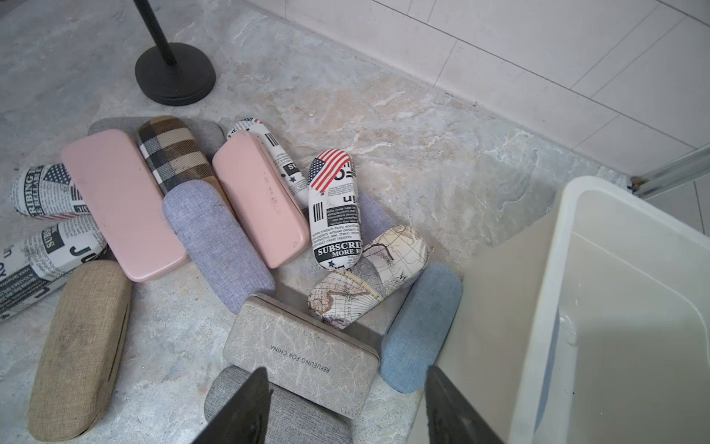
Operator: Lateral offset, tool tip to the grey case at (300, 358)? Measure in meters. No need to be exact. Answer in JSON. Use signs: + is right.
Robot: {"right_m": -0.05}
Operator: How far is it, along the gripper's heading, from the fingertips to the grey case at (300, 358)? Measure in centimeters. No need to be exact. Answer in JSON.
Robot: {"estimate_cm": 12}
